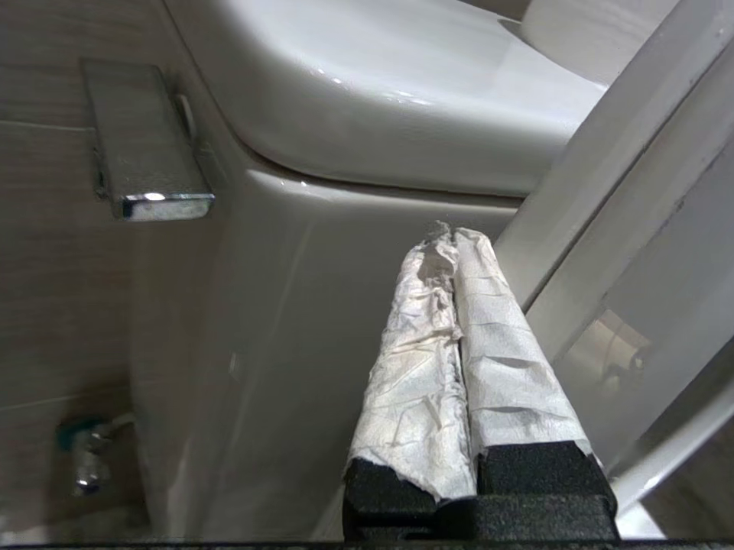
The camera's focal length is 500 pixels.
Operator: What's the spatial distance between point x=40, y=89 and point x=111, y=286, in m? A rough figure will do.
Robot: 0.20 metres
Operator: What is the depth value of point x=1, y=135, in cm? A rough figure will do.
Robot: 37 centimetres
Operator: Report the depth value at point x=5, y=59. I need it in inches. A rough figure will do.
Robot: 13 inches
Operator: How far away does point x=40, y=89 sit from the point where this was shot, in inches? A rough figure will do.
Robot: 14 inches
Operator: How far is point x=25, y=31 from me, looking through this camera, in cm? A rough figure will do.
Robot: 33 centimetres
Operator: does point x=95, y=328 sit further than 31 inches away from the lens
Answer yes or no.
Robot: No
